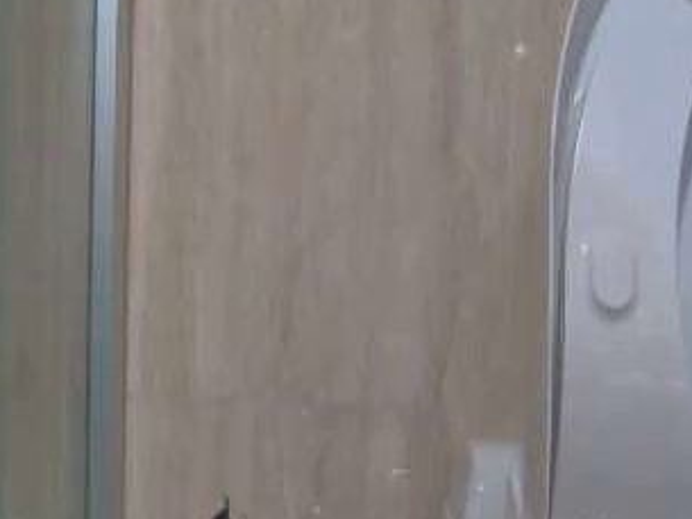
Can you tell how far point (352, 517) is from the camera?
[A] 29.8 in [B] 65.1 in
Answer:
[A] 29.8 in
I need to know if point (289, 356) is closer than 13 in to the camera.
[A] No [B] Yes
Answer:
[A] No
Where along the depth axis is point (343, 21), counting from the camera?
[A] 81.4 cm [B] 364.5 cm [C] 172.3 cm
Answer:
[A] 81.4 cm
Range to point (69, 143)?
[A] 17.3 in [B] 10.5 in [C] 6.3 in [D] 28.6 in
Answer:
[D] 28.6 in
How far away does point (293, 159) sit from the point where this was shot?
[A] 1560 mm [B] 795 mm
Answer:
[B] 795 mm
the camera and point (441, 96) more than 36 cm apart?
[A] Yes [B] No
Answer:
[A] Yes
